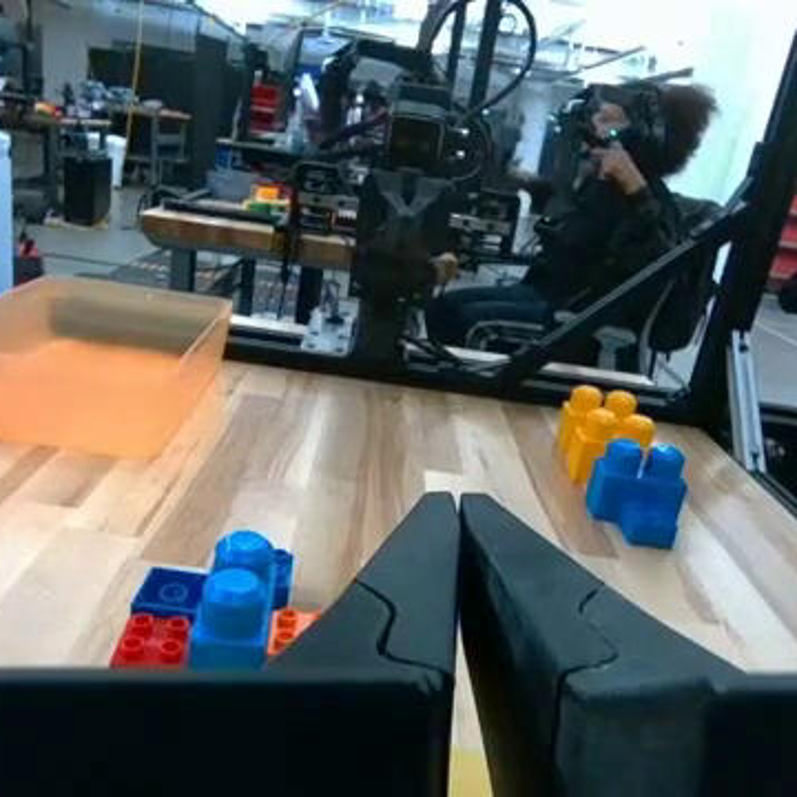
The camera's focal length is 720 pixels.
Q1. How far does the hand need to go straight ahead to be even with the small blue block @ [167, 596]? A rough figure will do.
A1. Roughly 0.20 m

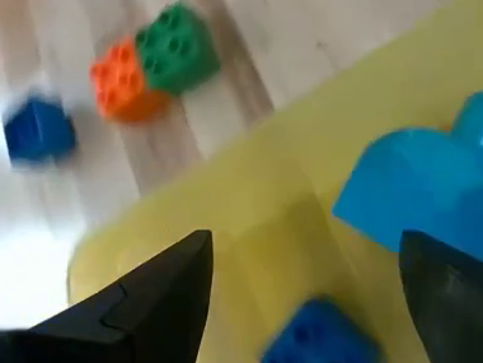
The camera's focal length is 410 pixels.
Q2. How far does the hand need to go straight ahead to be even with the small blue cube block @ [40, 135]? A rough figure will do.
A2. Roughly 0.13 m

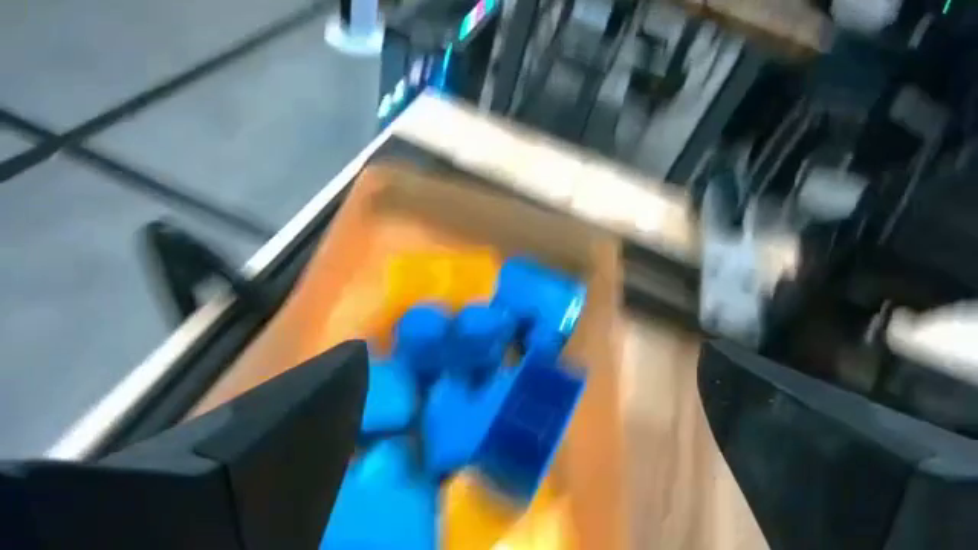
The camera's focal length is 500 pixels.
Q3. How far does the hand need to go straight ahead to be even with the small blue block @ [422, 326]? A rough figure will do.
A3. Roughly 0.15 m

